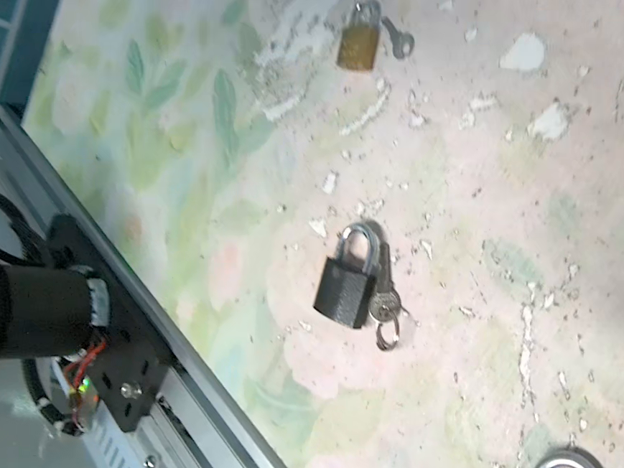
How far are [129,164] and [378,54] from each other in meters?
0.250

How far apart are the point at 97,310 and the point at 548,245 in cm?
34.4

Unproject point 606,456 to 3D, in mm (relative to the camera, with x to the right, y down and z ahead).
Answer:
(117, 84, 165)

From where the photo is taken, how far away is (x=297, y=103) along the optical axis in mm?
323

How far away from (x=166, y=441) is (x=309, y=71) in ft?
0.845

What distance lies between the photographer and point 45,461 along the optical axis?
1.620 feet

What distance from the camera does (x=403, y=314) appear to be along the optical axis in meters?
0.246

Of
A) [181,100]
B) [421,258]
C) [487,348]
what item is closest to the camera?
[487,348]

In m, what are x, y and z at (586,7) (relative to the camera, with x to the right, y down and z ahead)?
(0.120, -0.094, 0.199)

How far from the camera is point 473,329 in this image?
0.710 ft

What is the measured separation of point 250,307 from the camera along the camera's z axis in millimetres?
331

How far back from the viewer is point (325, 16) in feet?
1.036

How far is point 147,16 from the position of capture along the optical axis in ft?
1.510

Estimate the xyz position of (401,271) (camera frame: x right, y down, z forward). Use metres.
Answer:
(0.048, 0.019, 0.250)

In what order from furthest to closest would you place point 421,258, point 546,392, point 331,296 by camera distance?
point 331,296 > point 421,258 > point 546,392

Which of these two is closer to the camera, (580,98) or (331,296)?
(580,98)

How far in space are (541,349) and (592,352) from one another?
22 mm

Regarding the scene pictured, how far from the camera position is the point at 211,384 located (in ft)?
1.145

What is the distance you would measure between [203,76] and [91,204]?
0.539 ft

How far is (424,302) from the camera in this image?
238 millimetres

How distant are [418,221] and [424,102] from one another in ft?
0.193

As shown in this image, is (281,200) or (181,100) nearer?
(281,200)

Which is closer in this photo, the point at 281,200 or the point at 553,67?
the point at 553,67
